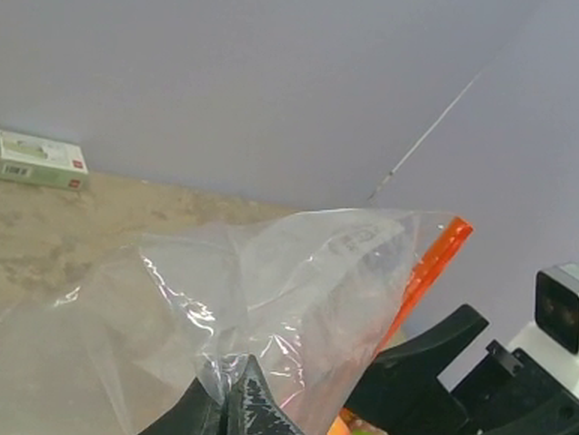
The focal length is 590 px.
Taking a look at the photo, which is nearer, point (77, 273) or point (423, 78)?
point (77, 273)

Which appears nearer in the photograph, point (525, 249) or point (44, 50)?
point (44, 50)

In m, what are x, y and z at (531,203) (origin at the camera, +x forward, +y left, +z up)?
(0.897, -0.364, 0.020)

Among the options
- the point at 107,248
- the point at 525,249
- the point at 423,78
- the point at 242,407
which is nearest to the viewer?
the point at 242,407

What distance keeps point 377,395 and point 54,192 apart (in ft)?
1.775

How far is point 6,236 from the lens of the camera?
0.646 meters

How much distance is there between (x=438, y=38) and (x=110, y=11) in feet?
1.608

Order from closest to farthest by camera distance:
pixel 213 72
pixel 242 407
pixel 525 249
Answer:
pixel 242 407 → pixel 213 72 → pixel 525 249

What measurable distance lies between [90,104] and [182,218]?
0.203 metres

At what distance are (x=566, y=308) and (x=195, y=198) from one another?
2.158ft

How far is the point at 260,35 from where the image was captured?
78.0 cm

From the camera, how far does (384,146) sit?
1.051 meters

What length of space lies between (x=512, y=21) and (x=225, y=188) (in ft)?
1.700

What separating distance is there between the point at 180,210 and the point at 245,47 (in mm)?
249

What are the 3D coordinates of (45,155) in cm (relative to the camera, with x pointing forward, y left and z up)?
(72.6, 30.6, 7.8)

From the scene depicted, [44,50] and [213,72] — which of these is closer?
[44,50]

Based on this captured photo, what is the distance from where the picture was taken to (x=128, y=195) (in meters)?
0.818

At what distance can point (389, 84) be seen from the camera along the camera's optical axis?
941mm

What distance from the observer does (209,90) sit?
0.809 meters

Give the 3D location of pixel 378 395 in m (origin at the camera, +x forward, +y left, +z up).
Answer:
(0.357, -0.055, -0.111)

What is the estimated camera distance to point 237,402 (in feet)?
0.345

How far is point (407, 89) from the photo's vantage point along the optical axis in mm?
965

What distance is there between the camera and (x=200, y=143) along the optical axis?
869mm
